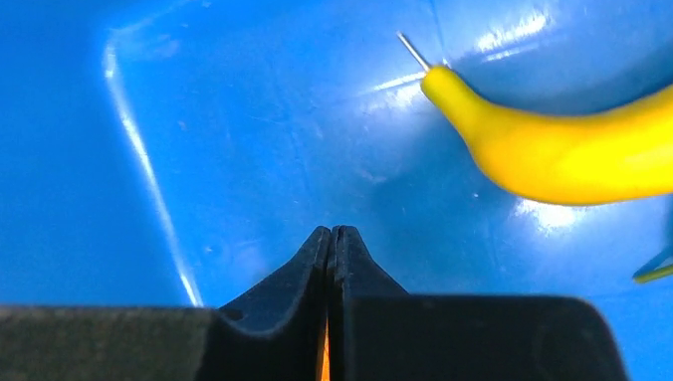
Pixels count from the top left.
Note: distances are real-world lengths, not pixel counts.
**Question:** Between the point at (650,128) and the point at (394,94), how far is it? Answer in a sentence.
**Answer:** The straight-line distance between the point at (394,94) and the point at (650,128) is 3.7in.

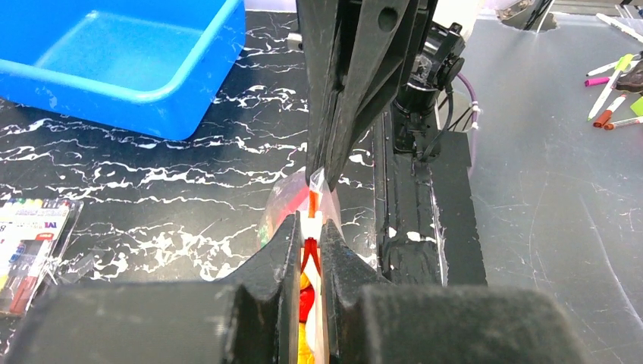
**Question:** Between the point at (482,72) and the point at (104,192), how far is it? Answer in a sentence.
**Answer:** The straight-line distance between the point at (104,192) and the point at (482,72) is 25.2in.

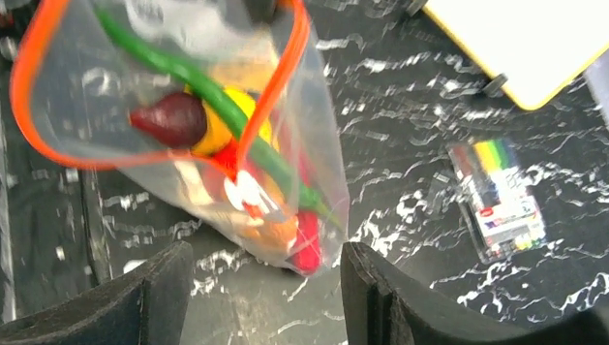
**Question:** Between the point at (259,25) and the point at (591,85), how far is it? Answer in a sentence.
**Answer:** The straight-line distance between the point at (591,85) and the point at (259,25) is 25.1in.

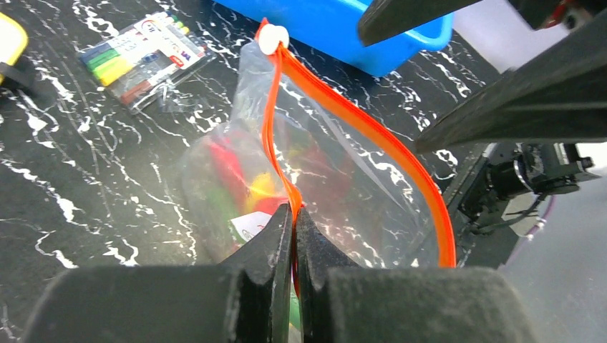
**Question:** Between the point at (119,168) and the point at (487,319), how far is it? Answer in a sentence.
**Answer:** The straight-line distance between the point at (487,319) and the point at (119,168) is 16.0in.

